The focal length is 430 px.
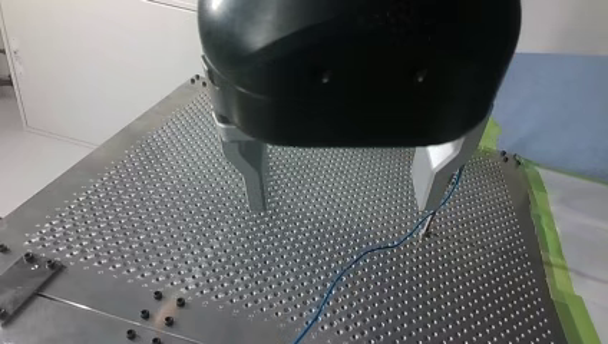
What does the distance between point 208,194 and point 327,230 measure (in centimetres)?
20.6

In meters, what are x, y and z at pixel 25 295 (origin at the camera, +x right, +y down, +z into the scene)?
(-0.327, 0.127, 0.503)

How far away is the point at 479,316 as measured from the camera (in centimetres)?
60.3

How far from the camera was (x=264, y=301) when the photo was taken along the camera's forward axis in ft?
1.837

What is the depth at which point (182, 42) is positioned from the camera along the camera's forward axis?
157.6 cm

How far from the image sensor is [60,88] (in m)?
1.840

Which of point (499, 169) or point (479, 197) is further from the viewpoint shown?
point (499, 169)

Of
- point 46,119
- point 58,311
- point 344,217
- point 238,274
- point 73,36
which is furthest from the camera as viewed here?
point 46,119

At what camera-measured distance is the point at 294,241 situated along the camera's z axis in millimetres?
664

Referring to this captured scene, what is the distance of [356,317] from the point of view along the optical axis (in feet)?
1.853

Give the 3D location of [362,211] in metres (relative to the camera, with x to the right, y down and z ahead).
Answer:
(0.092, 0.045, 0.756)

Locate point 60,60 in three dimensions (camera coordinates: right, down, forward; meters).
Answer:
(-0.998, -0.502, 1.760)

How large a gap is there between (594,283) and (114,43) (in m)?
1.676

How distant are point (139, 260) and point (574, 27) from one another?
152.9cm

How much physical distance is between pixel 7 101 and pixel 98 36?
950mm

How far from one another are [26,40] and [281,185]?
1.566m

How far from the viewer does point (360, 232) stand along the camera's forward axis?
0.706m

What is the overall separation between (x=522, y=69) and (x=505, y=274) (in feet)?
2.923

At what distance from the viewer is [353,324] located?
554 mm

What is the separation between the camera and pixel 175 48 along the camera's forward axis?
1595 millimetres

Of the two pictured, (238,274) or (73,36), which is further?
(73,36)

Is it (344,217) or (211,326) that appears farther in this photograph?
(344,217)

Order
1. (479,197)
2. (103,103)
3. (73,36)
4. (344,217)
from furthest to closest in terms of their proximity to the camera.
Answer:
(103,103) → (73,36) → (479,197) → (344,217)
